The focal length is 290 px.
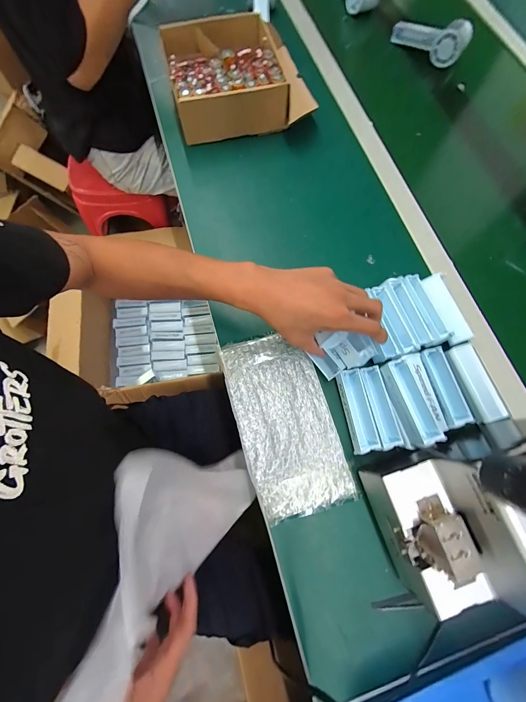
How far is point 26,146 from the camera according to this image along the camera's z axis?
3.166 feet

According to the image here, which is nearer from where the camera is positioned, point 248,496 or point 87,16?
point 248,496

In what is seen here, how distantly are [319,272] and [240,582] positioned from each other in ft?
1.96

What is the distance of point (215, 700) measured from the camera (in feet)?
2.52

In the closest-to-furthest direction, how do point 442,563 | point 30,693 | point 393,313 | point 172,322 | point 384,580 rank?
point 30,693, point 442,563, point 384,580, point 393,313, point 172,322

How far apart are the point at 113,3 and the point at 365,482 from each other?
841mm

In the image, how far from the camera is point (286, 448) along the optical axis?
36.3 centimetres

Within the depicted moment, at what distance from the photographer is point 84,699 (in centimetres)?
21.3

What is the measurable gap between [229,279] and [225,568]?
1.908 ft

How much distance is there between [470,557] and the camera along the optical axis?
0.24 meters

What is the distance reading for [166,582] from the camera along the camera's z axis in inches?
15.75

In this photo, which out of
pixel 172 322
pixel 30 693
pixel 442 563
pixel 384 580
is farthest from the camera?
pixel 172 322

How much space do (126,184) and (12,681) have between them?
0.94 meters

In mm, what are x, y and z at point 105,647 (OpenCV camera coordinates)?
(-127, 238, 231)

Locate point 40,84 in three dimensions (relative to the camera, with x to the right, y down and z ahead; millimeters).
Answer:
(-525, -627, 678)

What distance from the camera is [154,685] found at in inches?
12.09

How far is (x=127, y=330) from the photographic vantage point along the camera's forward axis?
3.032ft

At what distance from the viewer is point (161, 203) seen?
0.92 metres

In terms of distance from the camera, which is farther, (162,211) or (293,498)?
(162,211)

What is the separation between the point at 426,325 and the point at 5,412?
1.488 ft

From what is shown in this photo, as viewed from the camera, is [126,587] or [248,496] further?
[248,496]

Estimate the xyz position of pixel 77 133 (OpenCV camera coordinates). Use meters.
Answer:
(-0.430, -0.505, 0.668)

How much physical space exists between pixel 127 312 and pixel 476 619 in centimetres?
101.4
